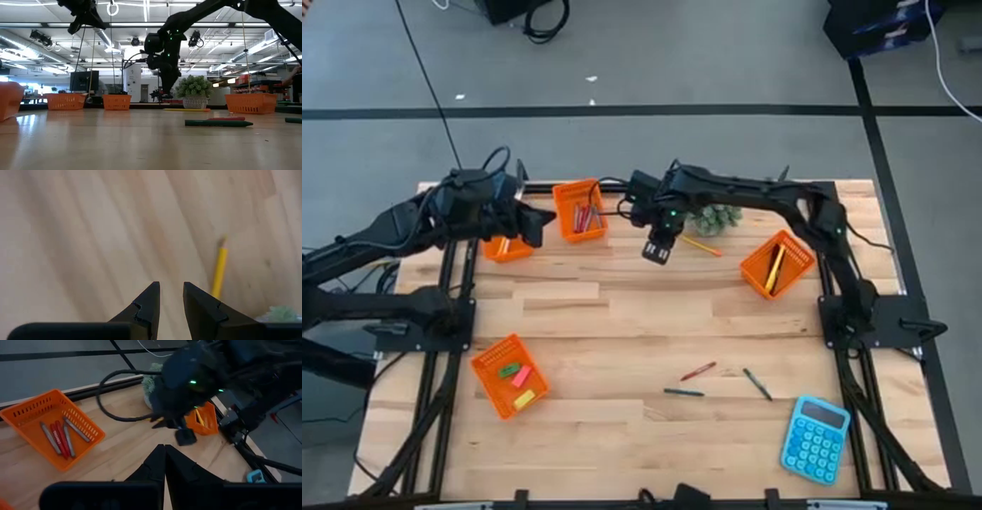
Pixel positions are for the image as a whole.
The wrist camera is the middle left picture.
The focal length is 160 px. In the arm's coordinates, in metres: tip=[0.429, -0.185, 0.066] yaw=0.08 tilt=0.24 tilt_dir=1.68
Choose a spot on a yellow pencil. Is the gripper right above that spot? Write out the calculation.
Yellow pencil: pixel (219, 271)
Going straight down, the gripper lands at: (168, 270)
Gap right in the picture ≈ 0.052 m
Gap up in the picture ≈ 0.000 m
Picture right, in the arm's axes = (cos(yaw), sin(yaw)) = (cos(0.08), sin(0.08)) = (0.997, 0.080)
Picture up, in the arm's axes = (-sin(yaw), cos(yaw)) = (-0.080, 0.997)
Move = gap right · picture right + gap up · picture up = 0.052 · (0.997, 0.080) + 0.000 · (-0.080, 0.997) = (0.052, 0.004) m
New position = tip + move = (0.429, -0.185) + (0.052, 0.004) = (0.481, -0.181) m
Distance to move = √(0.052² + 0.004²) = 0.052 m
Lined up (within 0.02 m)? 0.052 ≥ 0.02, so no
